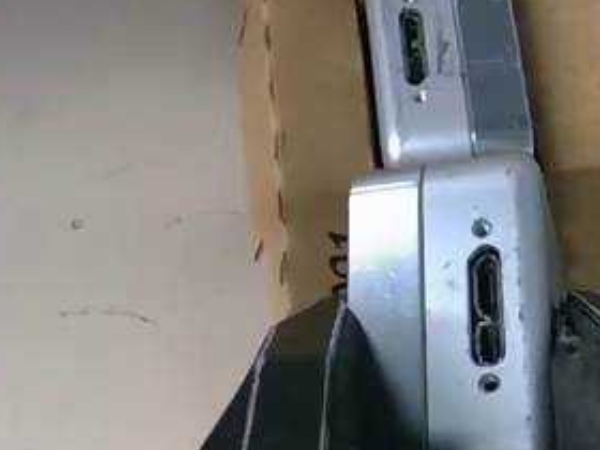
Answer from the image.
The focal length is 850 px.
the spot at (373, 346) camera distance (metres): 0.091
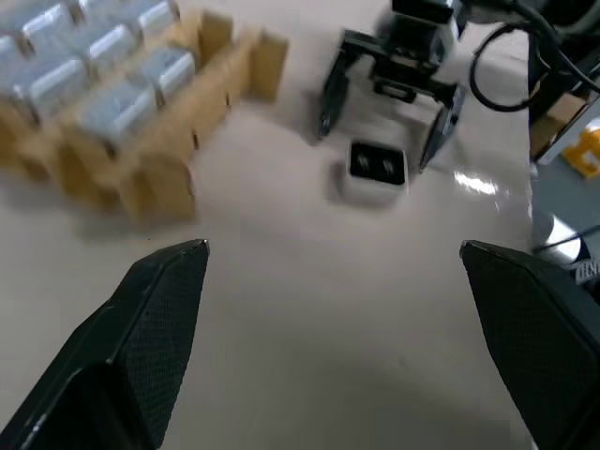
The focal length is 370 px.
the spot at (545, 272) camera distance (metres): 0.072
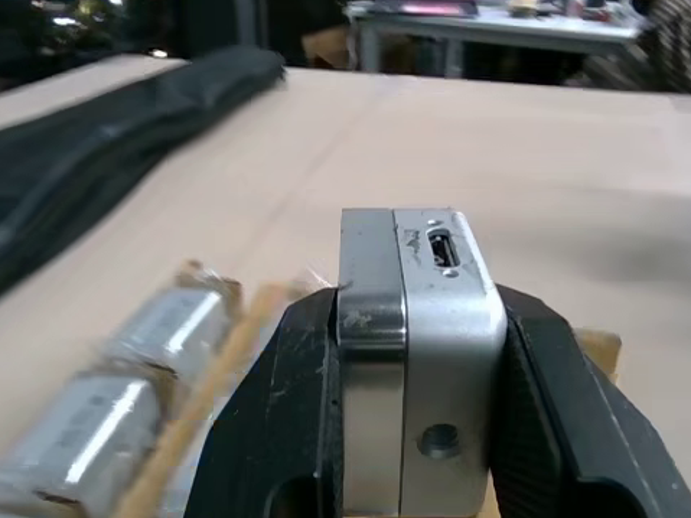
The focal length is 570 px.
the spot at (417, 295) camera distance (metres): 0.080
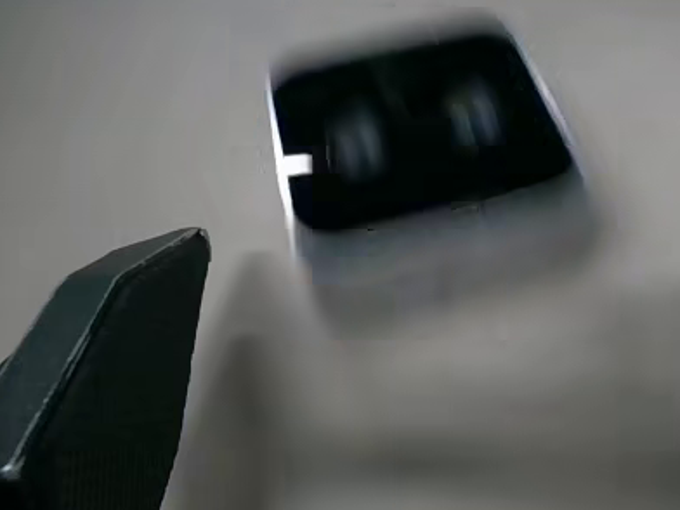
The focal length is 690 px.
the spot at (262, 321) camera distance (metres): 0.106
